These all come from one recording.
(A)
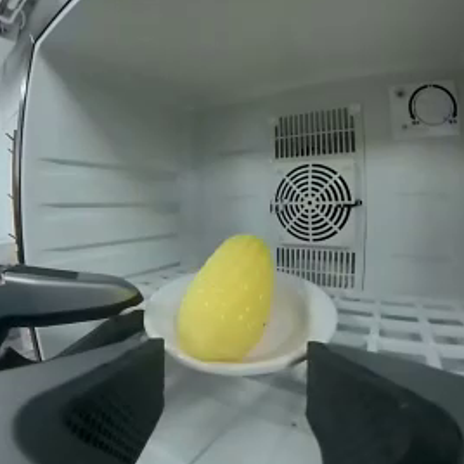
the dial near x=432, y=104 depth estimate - 20.3 cm
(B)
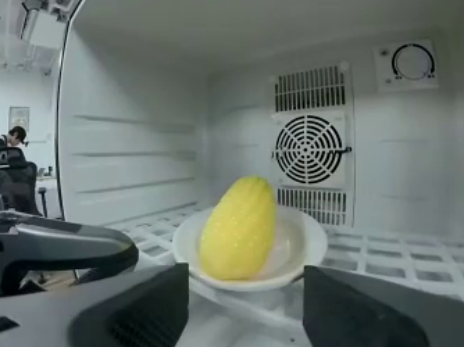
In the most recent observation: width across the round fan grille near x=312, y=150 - 8.2 cm
